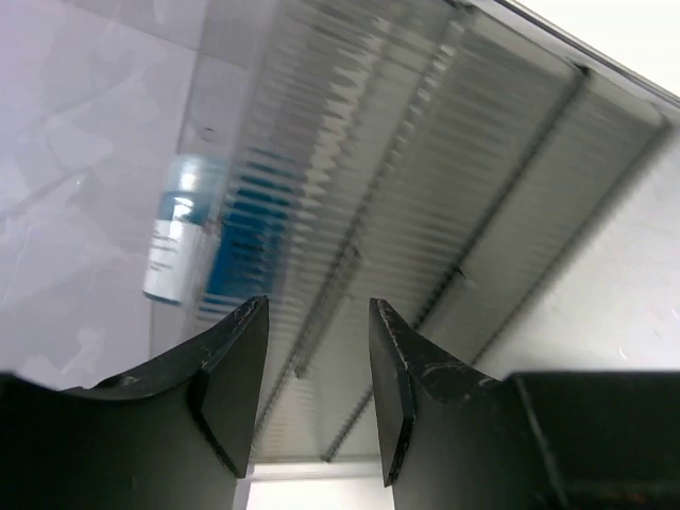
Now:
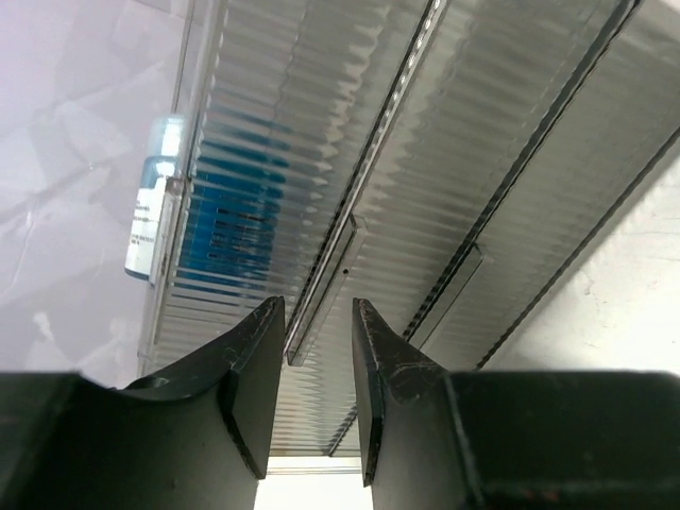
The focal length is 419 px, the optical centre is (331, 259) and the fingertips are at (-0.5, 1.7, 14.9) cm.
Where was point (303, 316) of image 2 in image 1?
[309, 334]
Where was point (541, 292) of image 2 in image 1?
[515, 310]
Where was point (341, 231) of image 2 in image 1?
[346, 261]
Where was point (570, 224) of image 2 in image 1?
[538, 252]
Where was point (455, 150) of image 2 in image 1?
[442, 193]
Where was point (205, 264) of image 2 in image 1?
[219, 288]
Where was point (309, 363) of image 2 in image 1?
[309, 376]
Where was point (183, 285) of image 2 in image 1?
[205, 308]
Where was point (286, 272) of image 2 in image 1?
[294, 296]
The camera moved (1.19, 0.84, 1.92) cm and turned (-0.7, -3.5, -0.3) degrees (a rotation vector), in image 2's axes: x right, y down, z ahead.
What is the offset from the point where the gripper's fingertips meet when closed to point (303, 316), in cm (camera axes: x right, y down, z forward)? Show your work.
Match in image 1: (309, 334)
Lens distortion: small
Without the rotation = (309, 334) rotated by (0.7, 3.5, 0.3) degrees = (334, 329)
Shift in x = 334 − 303 = 31 px
Pixels from centre = 334 − 331 = 3 px
Depth = (focal length × move right − pixels from centre × move ahead) ÷ shift = (419 × 1.19 − 3 × 1.92) ÷ 31 = (498.61 − 5.76) ÷ 31 = 492.85 ÷ 31 = 15.9 cm
Right of the camera = (x − centre x) × depth ÷ focal length = (303 − 331) × 15.9 ÷ 419 = -1.1 cm
Down from the camera = (y − centre y) × depth ÷ focal length = (316 − 259) × 15.9 ÷ 419 = 2.2 cm
From the fingertips = (right, down, depth) − fingertips = (-1.1, 2.2, 15.9) − (-0.5, 1.7, 14.9) = (-0.6, 0.5, 1.0) cm
Would closing now pinch that exact spot? maybe
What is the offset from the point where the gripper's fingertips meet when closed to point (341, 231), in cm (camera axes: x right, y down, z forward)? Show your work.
Match in image 1: (346, 261)
Lens distortion: small
Without the rotation = (346, 261) rotated by (0.7, 3.5, 0.3) degrees = (372, 256)
Shift in x = 372 − 341 = 31 px
Pixels from centre = 372 − 331 = 41 px
Depth = (focal length × move right − pixels from centre × move ahead) ÷ shift = (419 × 1.19 − 41 × 1.92) ÷ 31 = (498.61 − 78.72) ÷ 31 = 419.89 ÷ 31 = 13.5 cm
Right of the camera = (x − centre x) × depth ÷ focal length = (341 − 331) × 13.5 ÷ 419 = 0.3 cm
Down from the camera = (y − centre y) × depth ÷ focal length = (231 − 259) × 13.5 ÷ 419 = -0.9 cm
From the fingertips = (right, down, depth) − fingertips = (0.3, -0.9, 13.5) − (-0.5, 1.7, 14.9) = (0.8, -2.6, -1.4) cm
Would closing now pinch that exact spot? no
